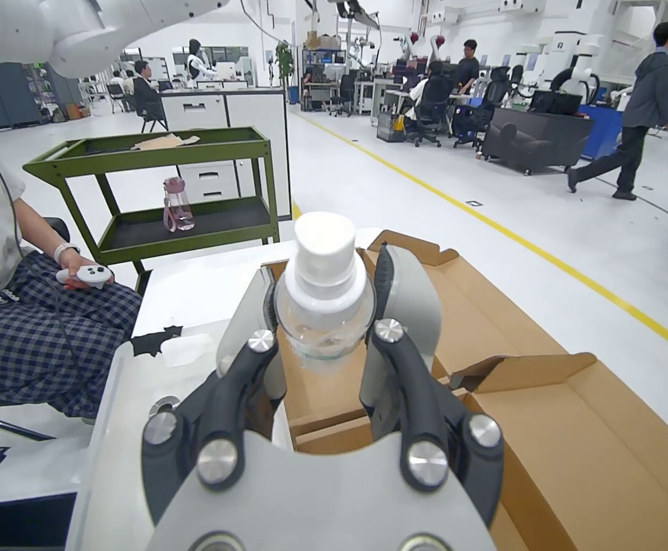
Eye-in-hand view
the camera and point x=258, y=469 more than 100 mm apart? No.
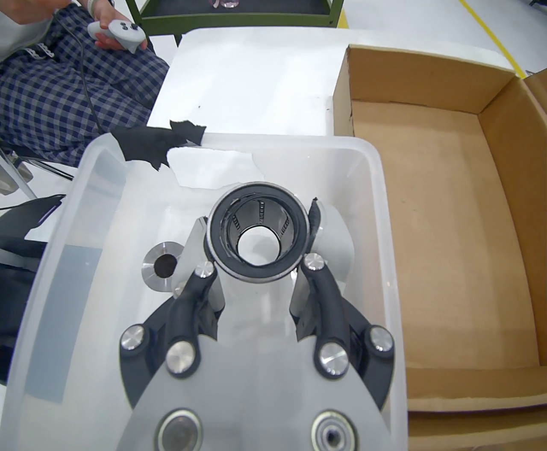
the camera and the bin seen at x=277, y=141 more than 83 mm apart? Yes.
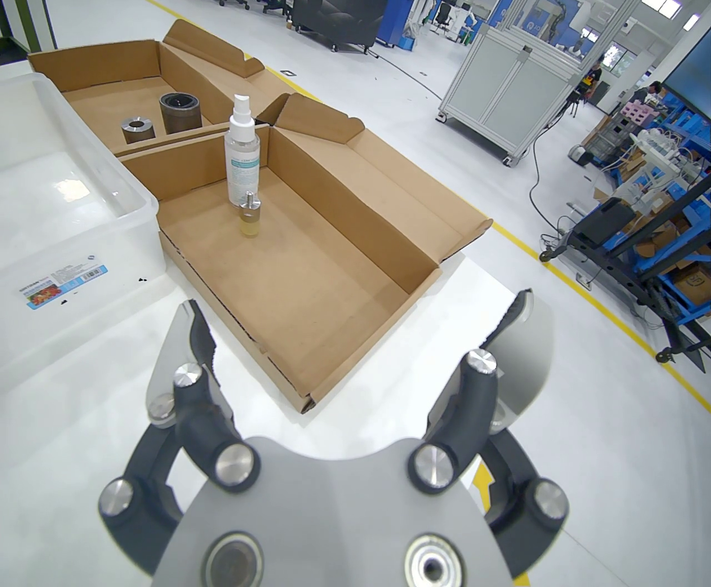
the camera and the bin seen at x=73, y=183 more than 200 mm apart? Yes.
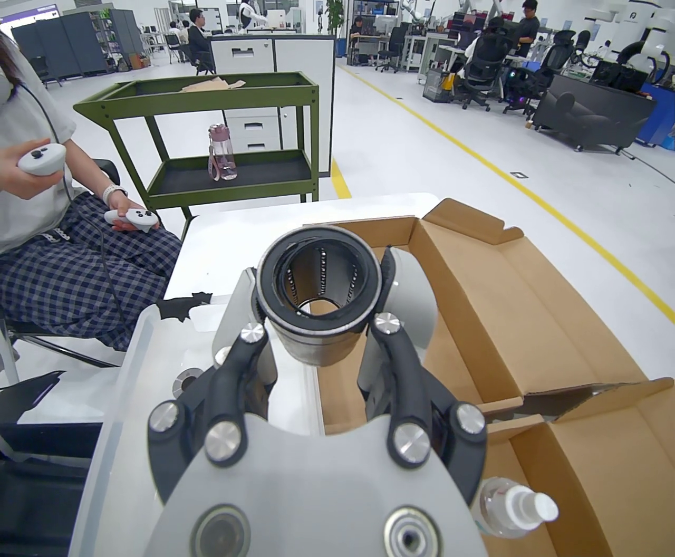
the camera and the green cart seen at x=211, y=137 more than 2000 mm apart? No.
